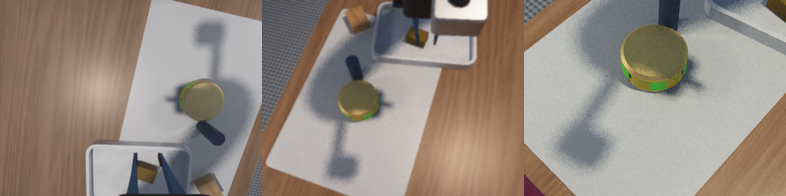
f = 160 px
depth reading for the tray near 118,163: 39.6 centimeters
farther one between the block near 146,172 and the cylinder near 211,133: The block
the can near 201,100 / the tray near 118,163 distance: 24.2 centimeters
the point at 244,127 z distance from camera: 37.5 centimeters
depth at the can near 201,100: 33.3 centimeters
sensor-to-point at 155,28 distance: 34.6 centimeters
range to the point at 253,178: 105.7 centimeters
